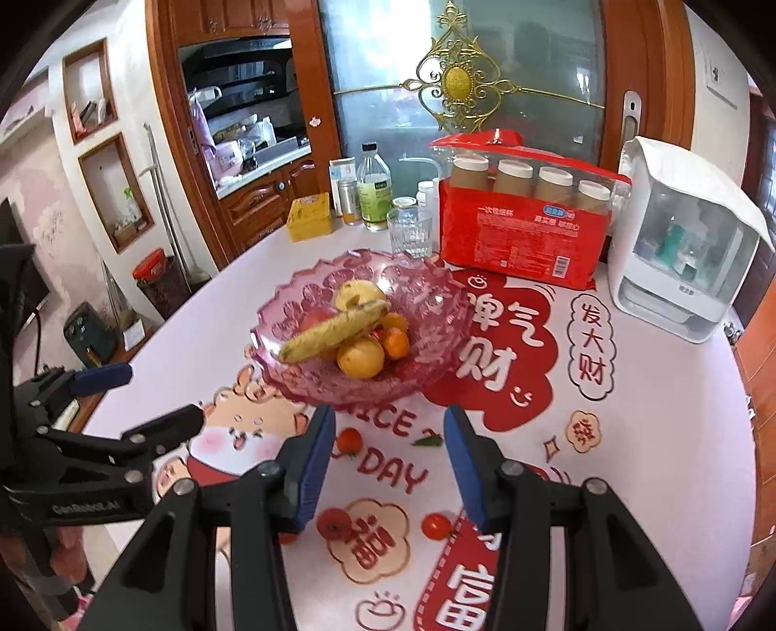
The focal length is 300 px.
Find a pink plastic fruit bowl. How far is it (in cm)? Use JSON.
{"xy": [421, 290], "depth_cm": 42.2}
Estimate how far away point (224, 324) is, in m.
0.477
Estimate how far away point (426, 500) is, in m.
0.262
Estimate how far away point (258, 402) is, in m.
0.360
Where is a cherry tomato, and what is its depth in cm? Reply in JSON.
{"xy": [435, 524], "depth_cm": 22.6}
